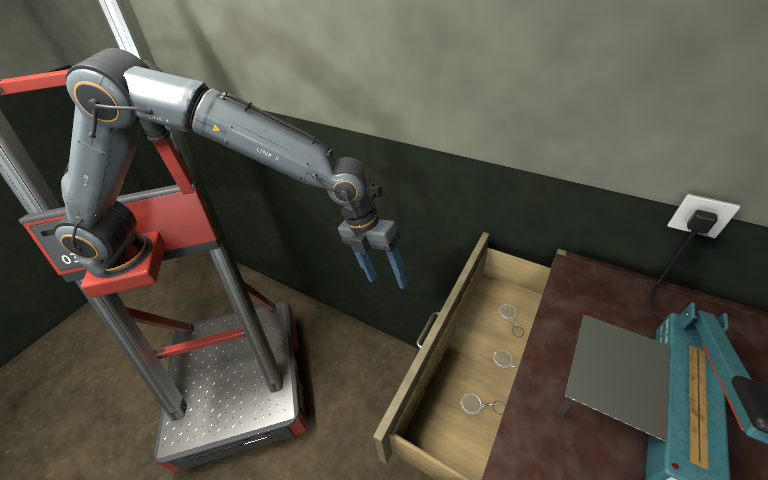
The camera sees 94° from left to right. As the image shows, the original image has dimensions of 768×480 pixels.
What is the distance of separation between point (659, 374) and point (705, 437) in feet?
0.331

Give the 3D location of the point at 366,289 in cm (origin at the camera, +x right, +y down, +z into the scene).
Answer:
(-7.9, 22.3, 162.8)

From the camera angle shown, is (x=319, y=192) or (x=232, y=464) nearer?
(x=319, y=192)

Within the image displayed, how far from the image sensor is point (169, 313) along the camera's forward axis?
6.558ft

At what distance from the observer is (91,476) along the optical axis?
1.453 meters

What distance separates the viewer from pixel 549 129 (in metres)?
0.773

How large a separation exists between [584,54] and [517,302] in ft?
2.054

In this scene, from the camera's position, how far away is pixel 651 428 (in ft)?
1.843

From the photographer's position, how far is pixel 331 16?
0.860m

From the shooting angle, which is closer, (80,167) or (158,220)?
(80,167)

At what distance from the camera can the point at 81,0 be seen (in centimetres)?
131.8

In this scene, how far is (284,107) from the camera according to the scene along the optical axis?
1.142m

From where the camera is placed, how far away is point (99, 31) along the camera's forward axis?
54.63 inches

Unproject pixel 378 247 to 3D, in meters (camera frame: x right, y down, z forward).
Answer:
(-0.012, 0.016, 0.765)

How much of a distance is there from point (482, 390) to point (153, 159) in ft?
6.324

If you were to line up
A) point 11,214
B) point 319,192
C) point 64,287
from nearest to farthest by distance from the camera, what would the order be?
point 319,192 < point 11,214 < point 64,287

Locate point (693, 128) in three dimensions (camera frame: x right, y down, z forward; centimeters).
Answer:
(55.2, -19.9, 64.5)

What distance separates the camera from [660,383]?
0.609 metres

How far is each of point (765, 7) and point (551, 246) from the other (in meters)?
0.576

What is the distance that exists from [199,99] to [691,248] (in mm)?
1015

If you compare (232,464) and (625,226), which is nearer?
(625,226)

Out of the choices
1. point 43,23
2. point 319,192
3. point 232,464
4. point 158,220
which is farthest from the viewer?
point 43,23

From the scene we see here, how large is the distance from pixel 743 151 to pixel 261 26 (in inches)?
43.58
